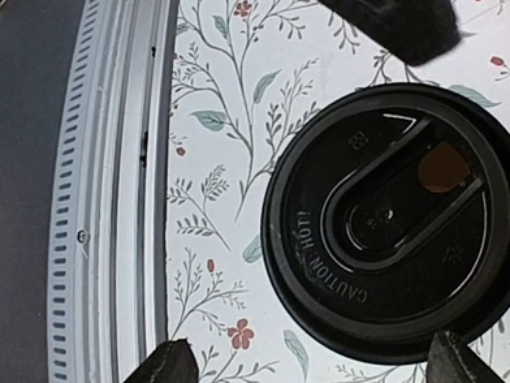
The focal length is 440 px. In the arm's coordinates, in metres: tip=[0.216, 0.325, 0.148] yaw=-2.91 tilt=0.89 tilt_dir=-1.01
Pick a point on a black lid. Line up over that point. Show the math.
Black lid: at (400, 211)
Where the gripper would land: (344, 349)
Gap right in the picture ≈ 0.019 m
Gap up in the picture ≈ 0.039 m
Picture right, in the arm's axes = (cos(yaw), sin(yaw)) = (cos(-2.91), sin(-2.91)) = (-0.973, -0.230)
Picture up, in the arm's axes = (-sin(yaw), cos(yaw)) = (0.230, -0.973)
Move = gap right · picture right + gap up · picture up = 0.019 · (-0.973, -0.230) + 0.039 · (0.230, -0.973) = (-0.010, -0.042) m
New position = tip + move = (0.216, 0.325) + (-0.010, -0.042) = (0.206, 0.283) m
Distance to move = √((-0.010)² + (-0.042)²) = 0.043 m
Lined up already (within 0.02 m)? 0.043 ≥ 0.02, so no
